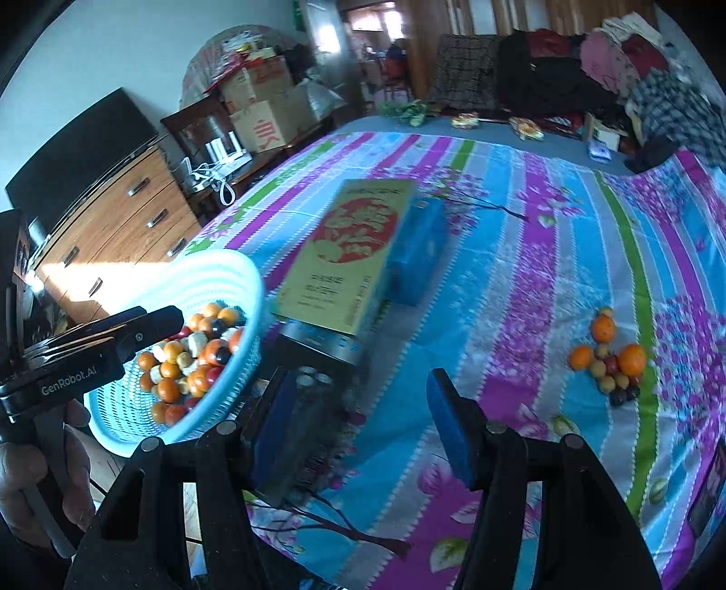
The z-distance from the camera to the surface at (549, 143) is 73.5 cm.
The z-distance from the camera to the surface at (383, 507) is 23.5 cm.
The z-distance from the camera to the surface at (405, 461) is 26.5 cm.
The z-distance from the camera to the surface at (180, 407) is 31.0 cm.
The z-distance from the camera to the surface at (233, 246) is 59.6 cm.
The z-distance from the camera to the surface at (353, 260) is 32.5 cm.
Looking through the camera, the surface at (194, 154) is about 126.0 cm away.
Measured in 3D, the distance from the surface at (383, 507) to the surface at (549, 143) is 116.1 cm.
